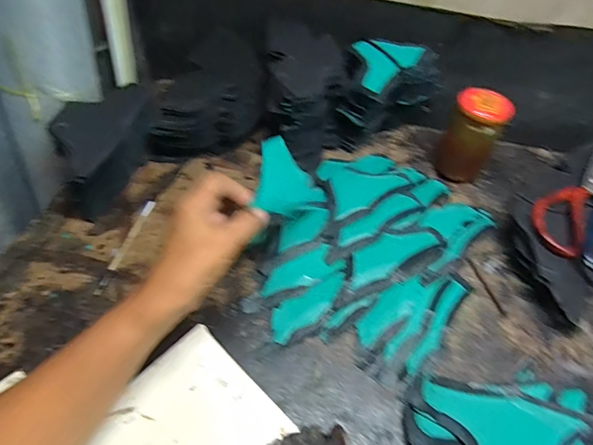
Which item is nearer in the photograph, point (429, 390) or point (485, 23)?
point (429, 390)

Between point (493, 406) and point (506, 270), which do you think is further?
point (506, 270)

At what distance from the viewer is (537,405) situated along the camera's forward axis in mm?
341

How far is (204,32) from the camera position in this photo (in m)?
0.61

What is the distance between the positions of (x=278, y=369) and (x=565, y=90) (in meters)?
0.55

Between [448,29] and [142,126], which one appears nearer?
[142,126]

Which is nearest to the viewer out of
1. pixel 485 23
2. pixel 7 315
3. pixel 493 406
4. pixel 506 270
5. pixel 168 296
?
pixel 168 296

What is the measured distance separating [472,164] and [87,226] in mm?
486

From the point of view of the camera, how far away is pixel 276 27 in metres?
0.58

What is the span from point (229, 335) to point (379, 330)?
0.492ft

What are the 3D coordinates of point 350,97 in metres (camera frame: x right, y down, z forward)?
(0.070, -0.160, 0.515)

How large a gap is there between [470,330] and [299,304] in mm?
178

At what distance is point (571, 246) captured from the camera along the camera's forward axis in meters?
0.42

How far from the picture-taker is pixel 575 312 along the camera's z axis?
0.42 metres

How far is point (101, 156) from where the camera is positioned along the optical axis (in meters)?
0.44

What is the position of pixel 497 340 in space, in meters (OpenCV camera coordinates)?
(0.204, 0.119, 0.407)

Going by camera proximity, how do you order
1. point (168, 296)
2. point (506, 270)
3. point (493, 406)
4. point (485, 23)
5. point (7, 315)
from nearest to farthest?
point (168, 296), point (493, 406), point (7, 315), point (506, 270), point (485, 23)

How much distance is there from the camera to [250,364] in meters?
0.39

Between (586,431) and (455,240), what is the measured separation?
0.697ft

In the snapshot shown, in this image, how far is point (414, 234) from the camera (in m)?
0.47

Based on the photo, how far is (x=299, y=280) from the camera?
428 mm

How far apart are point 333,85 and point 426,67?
0.13 m

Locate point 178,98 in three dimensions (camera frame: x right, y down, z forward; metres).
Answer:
(-0.154, -0.162, 0.525)
